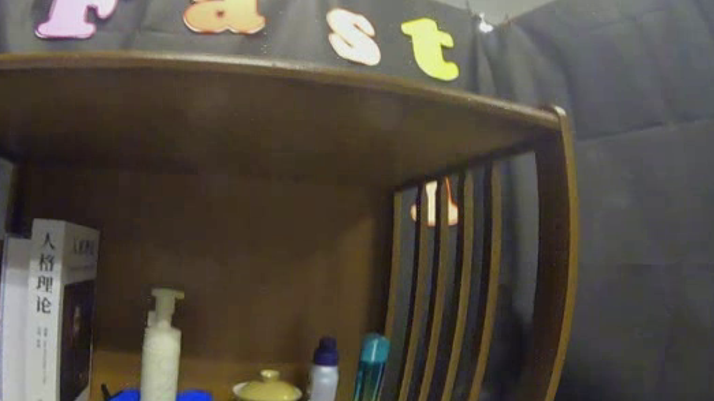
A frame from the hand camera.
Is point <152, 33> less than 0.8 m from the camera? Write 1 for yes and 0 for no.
0
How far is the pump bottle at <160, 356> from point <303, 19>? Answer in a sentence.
From the pump bottle at <160, 356> to point <303, 19> it is 1.121 m.
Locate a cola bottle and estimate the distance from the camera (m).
I don't see any cola bottle in this image.
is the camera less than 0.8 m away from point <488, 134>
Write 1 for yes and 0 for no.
1
